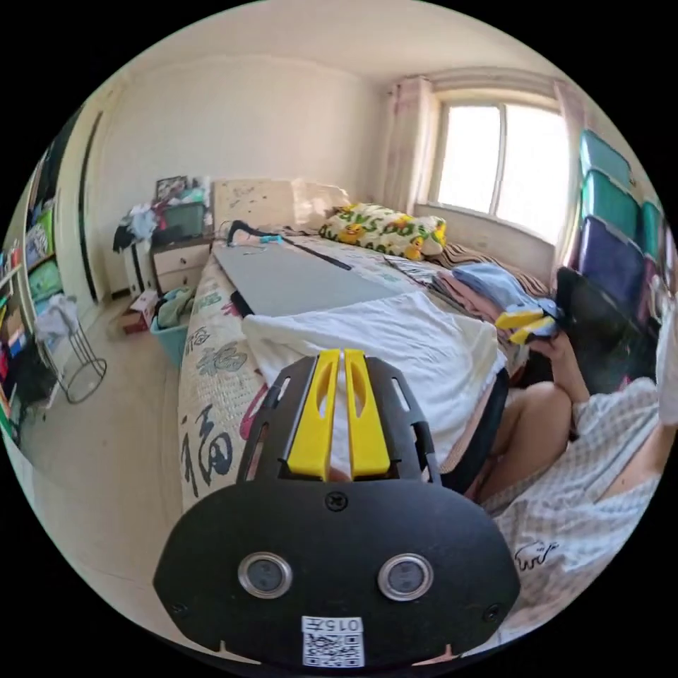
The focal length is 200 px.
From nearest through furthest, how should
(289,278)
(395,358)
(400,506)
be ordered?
(400,506) < (395,358) < (289,278)

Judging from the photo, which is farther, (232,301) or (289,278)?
(289,278)

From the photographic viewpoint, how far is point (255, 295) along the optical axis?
0.527m

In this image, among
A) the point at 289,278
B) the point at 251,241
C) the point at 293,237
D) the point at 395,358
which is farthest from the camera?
the point at 293,237

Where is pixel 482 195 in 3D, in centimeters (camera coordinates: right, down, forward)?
(156.2, -167.4, 147.2)

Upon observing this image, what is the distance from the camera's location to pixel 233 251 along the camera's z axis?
108.0 cm

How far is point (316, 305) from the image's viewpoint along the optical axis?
510mm

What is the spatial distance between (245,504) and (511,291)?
3.041 ft

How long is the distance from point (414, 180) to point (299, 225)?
1484mm

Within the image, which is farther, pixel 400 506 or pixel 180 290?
pixel 180 290

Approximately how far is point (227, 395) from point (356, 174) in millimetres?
3311

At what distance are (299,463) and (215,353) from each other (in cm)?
34.3

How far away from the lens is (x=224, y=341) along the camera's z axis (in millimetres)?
354

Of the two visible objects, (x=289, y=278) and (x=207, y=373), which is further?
(x=289, y=278)

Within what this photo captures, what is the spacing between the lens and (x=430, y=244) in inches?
58.09

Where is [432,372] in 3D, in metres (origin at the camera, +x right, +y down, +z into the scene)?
(0.163, 0.048, 0.334)

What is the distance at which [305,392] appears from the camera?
8.9 cm

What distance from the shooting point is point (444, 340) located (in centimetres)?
44.1

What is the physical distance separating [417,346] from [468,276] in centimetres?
51.2

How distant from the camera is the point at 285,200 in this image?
1994 mm

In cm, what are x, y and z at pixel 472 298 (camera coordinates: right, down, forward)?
(50.1, -18.4, 65.7)

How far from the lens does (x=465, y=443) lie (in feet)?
0.873

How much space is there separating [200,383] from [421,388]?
1.177 ft
